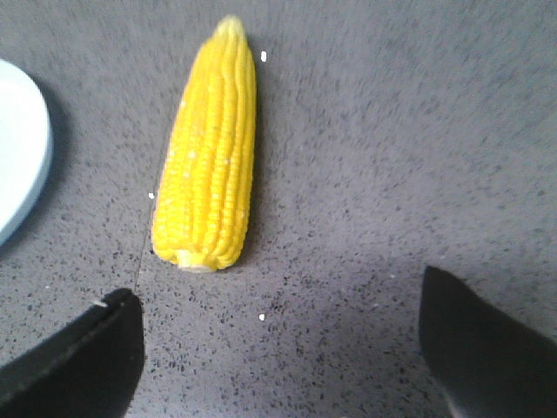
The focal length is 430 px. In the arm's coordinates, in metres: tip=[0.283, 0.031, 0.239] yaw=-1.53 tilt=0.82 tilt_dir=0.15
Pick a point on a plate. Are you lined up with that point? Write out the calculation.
Plate: pixel (26, 141)
Going straight down, the gripper lands at: (315, 363)
Gap right in the image: about -0.187 m
Gap up in the image: about 0.145 m
Image right, in the arm's axes = (cos(yaw), sin(yaw)) = (cos(-1.53), sin(-1.53)) = (0.041, -0.999)
Image up, in the arm's axes = (-sin(yaw), cos(yaw)) = (0.999, 0.041)
Move = gap right * image right + gap up * image up = -0.187 * (0.041, -0.999) + 0.145 * (0.999, 0.041) = (0.137, 0.193) m
Goal = tip + move = (0.283, 0.031) + (0.137, 0.193) = (0.420, 0.224) m
Length of the move = sqrt(0.137^2 + 0.193^2) = 0.237 m
Lined up (within 0.02 m)? 0.237 >= 0.02, so no
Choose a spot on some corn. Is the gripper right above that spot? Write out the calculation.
Corn: pixel (202, 212)
Going straight down, the gripper lands at: (315, 363)
Gap right in the image: about -0.051 m
Gap up in the image: about 0.068 m
Image right, in the arm's axes = (cos(yaw), sin(yaw)) = (cos(-1.53), sin(-1.53)) = (0.041, -0.999)
Image up, in the arm's axes = (-sin(yaw), cos(yaw)) = (0.999, 0.041)
Move = gap right * image right + gap up * image up = -0.051 * (0.041, -0.999) + 0.068 * (0.999, 0.041) = (0.066, 0.054) m
Goal = tip + move = (0.283, 0.031) + (0.066, 0.054) = (0.349, 0.085) m
Length of the move = sqrt(0.066^2 + 0.054^2) = 0.085 m
Lined up (within 0.02 m)? 0.085 >= 0.02, so no
